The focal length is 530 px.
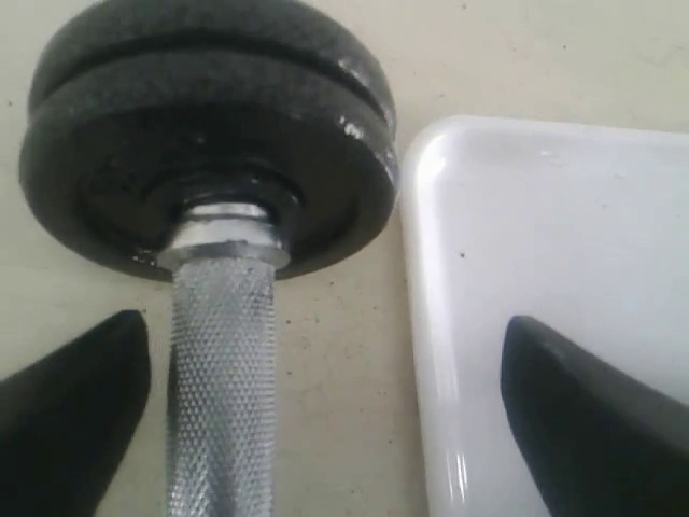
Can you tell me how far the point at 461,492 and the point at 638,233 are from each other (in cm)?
12.1

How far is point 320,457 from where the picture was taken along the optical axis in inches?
6.13

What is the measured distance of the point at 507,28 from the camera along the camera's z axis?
232 millimetres

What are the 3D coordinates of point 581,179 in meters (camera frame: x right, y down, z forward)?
(0.095, -0.022, 0.213)

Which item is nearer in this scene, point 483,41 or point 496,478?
point 496,478

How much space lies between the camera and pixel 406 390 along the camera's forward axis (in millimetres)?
170

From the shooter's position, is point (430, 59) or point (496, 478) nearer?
point (496, 478)

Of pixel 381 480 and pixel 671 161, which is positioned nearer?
pixel 381 480

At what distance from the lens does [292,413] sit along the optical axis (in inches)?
6.22

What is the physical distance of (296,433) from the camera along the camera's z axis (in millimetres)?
156

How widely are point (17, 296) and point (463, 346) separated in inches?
5.46

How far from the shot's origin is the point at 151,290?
16.0 cm

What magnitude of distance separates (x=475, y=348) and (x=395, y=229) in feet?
0.16

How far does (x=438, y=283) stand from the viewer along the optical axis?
189 mm

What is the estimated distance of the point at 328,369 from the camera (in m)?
0.17

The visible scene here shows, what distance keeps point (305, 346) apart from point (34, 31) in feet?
0.45

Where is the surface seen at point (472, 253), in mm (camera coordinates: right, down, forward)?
(47, 7, 193)

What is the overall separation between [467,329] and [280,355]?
66 millimetres

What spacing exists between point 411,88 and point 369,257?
0.07 meters

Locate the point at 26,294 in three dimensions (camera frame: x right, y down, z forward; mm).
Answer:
(-90, 17, 152)

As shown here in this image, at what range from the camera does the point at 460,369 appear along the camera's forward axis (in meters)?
0.18
